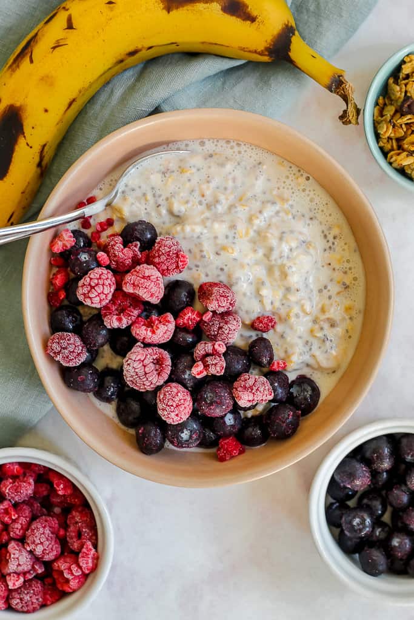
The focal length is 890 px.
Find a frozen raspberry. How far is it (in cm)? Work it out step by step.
Pixel: (43, 538)
Edge pixels: (42, 516), (45, 560)
Size in the image = √((45 − 42)² + (560 − 516)²) = 44 px
Physical size ≈ 2.0 cm
Depth = focal length × physical size / size in the image = 890 × 2.0 / 44 = 40.5 cm
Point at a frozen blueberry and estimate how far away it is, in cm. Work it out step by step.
Pixel: (304, 394)
Edge pixels: (299, 375), (308, 413)
Size in the image = √((308 − 299)² + (413 − 375)²) = 39 px
Physical size ≈ 1.8 cm
Depth = focal length × physical size / size in the image = 890 × 1.8 / 39 = 41.1 cm
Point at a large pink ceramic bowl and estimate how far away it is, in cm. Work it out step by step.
Pixel: (345, 385)
Edge pixels: (190, 484), (231, 112)
Size in the image = √((231 − 190)² + (484 − 112)²) = 374 px
Physical size ≈ 16.2 cm
Depth = focal length × physical size / size in the image = 890 × 16.2 / 374 = 38.6 cm
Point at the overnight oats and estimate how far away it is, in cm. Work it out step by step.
Pixel: (208, 298)
Edge pixels: (74, 387), (337, 209)
Size in the image = √((337 − 74)² + (387 − 209)²) = 318 px
Physical size ≈ 13.8 cm
Depth = focal length × physical size / size in the image = 890 × 13.8 / 318 = 38.6 cm
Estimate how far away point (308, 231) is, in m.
0.39
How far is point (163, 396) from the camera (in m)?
0.37
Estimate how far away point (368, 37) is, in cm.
41.8
